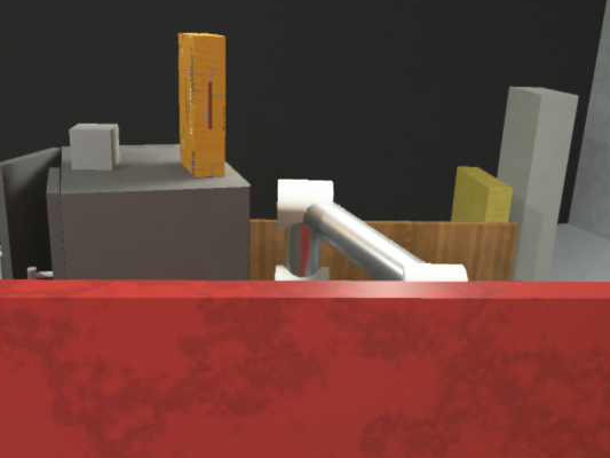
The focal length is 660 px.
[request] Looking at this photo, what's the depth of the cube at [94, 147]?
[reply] Roughly 84 centimetres from the viewpoint.
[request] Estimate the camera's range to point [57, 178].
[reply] It's roughly 80 centimetres from the lens.
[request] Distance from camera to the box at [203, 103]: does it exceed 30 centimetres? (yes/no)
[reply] yes
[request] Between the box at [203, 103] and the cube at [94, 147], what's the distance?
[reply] It comes to 16 centimetres.
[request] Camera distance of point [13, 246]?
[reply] About 89 centimetres.
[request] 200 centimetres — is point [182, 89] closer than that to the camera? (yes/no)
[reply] yes
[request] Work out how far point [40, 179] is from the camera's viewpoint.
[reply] It's about 94 centimetres away.
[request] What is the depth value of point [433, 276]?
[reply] 95 centimetres.
